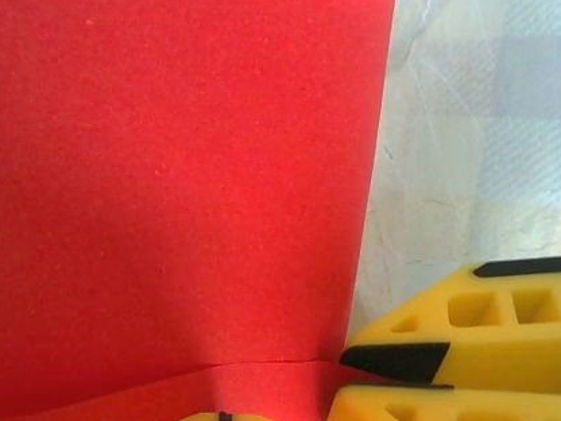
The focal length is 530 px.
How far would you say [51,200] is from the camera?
2.50 inches

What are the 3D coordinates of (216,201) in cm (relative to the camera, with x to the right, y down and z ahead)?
(-1.1, -0.1, 8.6)

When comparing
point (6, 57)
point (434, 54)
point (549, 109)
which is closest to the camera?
point (6, 57)

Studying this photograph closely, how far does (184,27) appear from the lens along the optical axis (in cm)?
7.6

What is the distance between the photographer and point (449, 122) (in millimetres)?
153

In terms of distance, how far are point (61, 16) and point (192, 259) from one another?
0.131ft

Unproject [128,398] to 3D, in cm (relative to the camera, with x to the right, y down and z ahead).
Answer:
(-2.3, 2.9, 7.8)

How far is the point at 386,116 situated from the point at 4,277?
0.09 meters

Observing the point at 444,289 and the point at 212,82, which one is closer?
the point at 212,82

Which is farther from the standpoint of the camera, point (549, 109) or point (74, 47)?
point (549, 109)

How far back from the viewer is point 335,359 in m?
0.12

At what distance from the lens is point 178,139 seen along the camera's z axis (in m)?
0.08

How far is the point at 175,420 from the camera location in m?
0.09

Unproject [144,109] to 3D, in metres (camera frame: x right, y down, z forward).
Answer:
(-0.019, -0.014, 0.073)

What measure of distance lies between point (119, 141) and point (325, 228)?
0.05 metres

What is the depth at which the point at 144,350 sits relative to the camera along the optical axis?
79mm

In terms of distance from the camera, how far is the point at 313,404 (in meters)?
0.12

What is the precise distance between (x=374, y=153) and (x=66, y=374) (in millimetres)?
80

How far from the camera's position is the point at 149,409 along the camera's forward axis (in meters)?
0.08

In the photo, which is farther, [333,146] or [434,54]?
[434,54]

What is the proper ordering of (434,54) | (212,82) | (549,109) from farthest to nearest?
(549,109) → (434,54) → (212,82)

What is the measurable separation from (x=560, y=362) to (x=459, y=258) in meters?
0.07
